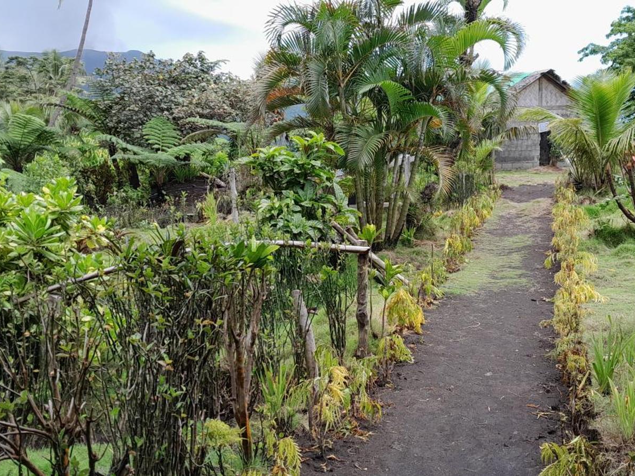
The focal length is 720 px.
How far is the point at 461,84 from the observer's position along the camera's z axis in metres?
9.59

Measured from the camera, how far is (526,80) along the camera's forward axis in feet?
75.0

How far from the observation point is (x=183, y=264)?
10.5 ft

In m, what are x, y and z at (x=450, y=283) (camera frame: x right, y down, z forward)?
(1.50, 0.51, 8.05)

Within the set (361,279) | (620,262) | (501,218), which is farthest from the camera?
(501,218)

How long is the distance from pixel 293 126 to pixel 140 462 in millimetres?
7120

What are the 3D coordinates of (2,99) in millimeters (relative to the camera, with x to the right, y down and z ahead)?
(-10757, -4731, 24973)

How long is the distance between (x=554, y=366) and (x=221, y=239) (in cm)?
261

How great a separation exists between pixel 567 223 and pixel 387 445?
696 centimetres

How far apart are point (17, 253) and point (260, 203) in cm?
291

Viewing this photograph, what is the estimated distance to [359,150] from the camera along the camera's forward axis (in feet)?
28.5

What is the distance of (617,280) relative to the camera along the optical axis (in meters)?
7.56

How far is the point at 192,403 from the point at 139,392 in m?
0.28

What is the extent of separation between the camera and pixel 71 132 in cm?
1989

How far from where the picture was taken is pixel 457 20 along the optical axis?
1033 cm

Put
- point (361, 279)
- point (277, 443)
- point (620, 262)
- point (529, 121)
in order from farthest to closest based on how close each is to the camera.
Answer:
point (529, 121)
point (620, 262)
point (361, 279)
point (277, 443)

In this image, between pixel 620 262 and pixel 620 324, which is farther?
pixel 620 262

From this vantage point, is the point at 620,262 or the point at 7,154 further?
the point at 7,154

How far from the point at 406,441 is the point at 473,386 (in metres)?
1.01

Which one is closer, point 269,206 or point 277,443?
point 277,443

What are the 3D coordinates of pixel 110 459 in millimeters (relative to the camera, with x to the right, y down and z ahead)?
(-981, 1051, 3446)

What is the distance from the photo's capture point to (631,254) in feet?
29.0

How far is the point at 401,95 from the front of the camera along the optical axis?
342 inches
